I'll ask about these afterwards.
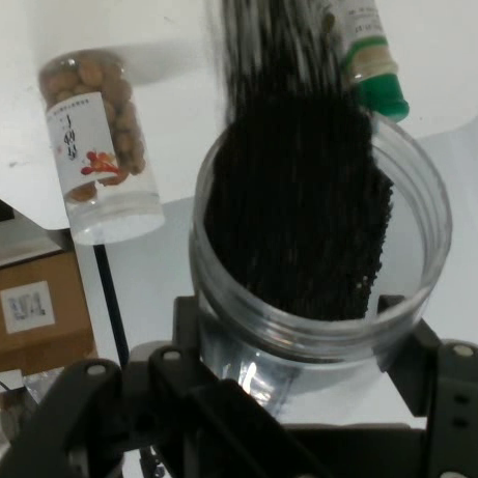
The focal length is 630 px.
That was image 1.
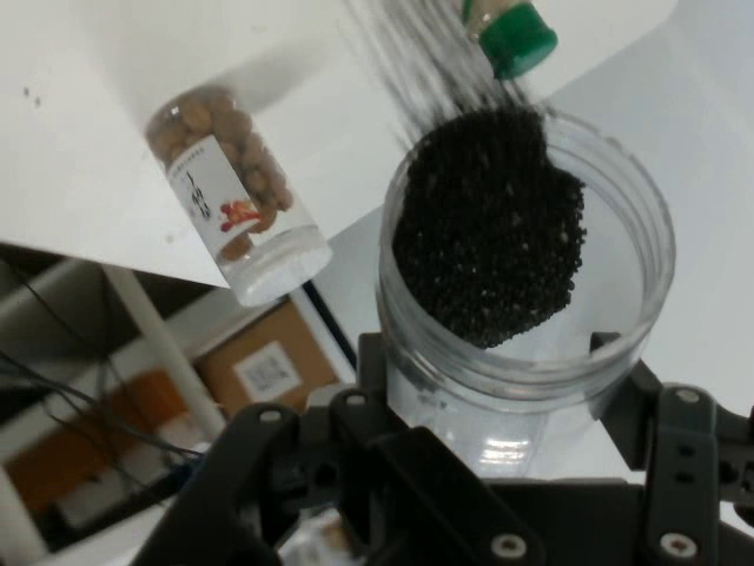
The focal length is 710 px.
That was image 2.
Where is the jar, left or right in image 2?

left

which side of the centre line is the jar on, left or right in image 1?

left

